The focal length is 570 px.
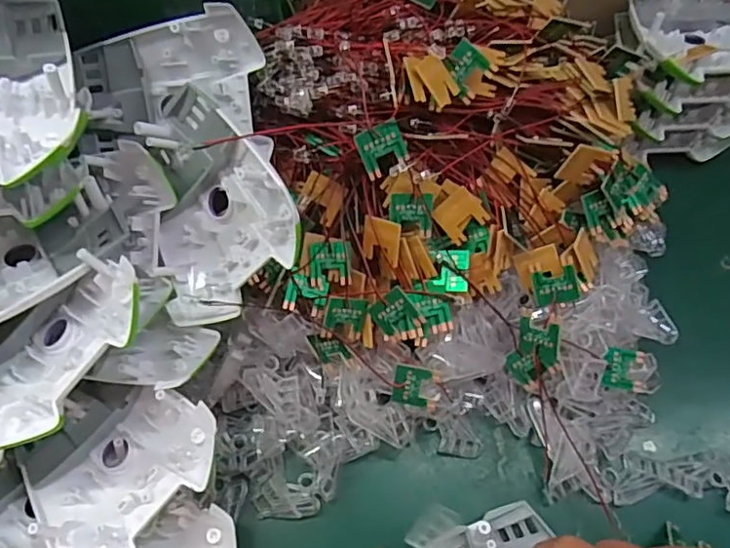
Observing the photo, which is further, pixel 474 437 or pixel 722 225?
pixel 722 225

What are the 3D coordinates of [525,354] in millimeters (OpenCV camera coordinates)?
(93, 47, 335)

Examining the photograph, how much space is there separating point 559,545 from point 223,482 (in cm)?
18.7

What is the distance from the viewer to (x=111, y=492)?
0.968ft

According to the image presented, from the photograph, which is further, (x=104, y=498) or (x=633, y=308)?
(x=633, y=308)

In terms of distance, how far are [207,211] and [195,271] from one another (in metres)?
0.035

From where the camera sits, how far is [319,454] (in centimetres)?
33.2

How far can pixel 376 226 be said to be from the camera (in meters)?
0.320

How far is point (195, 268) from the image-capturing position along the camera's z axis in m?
0.315

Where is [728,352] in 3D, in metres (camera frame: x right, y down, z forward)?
(0.245, 0.053, 0.394)

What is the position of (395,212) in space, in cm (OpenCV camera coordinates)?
(1.7, -3.4, 31.6)

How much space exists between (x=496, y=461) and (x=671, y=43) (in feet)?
1.012

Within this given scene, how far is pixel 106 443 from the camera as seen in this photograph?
307 millimetres

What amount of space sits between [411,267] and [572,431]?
140 millimetres

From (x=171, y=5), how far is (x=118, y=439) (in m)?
0.254

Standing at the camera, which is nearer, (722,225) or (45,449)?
(45,449)

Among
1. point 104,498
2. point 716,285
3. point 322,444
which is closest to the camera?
point 104,498

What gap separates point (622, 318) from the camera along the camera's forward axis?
361 millimetres

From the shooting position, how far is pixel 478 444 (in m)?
0.352

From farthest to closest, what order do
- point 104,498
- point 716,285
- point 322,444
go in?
point 716,285
point 322,444
point 104,498

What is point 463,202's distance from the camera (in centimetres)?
32.5

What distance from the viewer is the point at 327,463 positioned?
0.331 m

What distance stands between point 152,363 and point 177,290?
4.2cm
